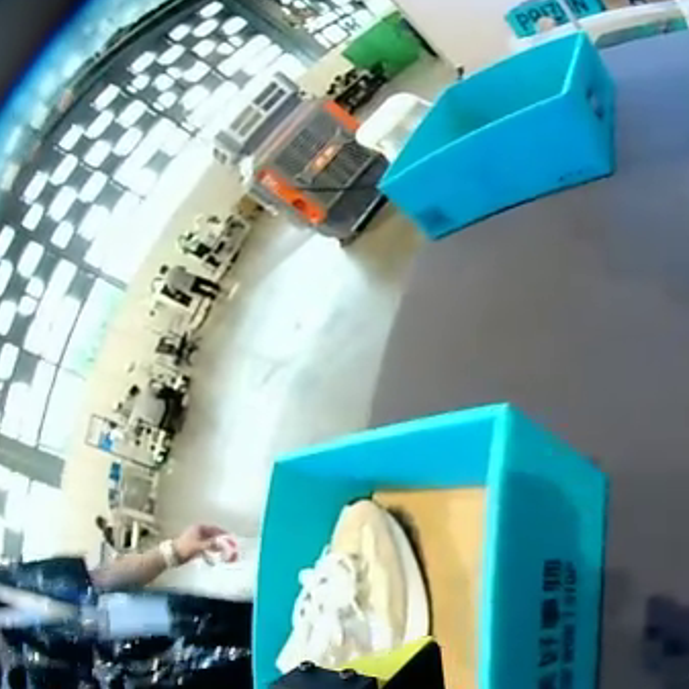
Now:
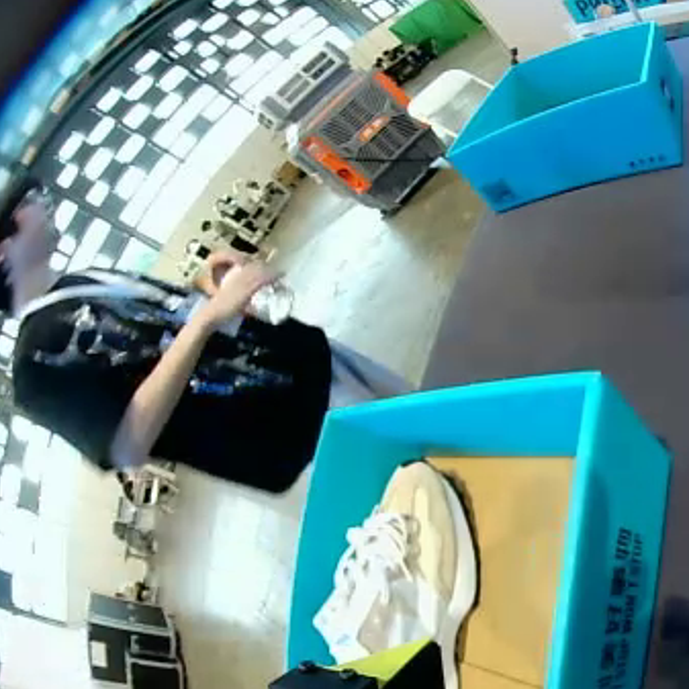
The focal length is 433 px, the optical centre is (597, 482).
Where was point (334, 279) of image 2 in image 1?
[294, 312]
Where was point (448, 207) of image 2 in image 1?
[404, 231]
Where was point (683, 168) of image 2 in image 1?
[614, 178]
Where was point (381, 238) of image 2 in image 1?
[339, 266]
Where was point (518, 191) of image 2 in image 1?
[451, 215]
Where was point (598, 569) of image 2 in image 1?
[522, 604]
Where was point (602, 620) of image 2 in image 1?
[533, 654]
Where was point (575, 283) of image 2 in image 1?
[508, 305]
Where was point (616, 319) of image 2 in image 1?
[548, 339]
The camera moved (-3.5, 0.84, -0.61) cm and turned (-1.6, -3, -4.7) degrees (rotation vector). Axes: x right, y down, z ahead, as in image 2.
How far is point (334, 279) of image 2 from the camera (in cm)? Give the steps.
In image 1: (294, 312)
Lens distortion: too large to triangulate
Depth by eye ≈ 272.2 cm
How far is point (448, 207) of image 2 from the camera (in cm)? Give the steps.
In image 1: (404, 231)
Lens distortion: too large to triangulate
Depth by eye ≈ 222.6 cm
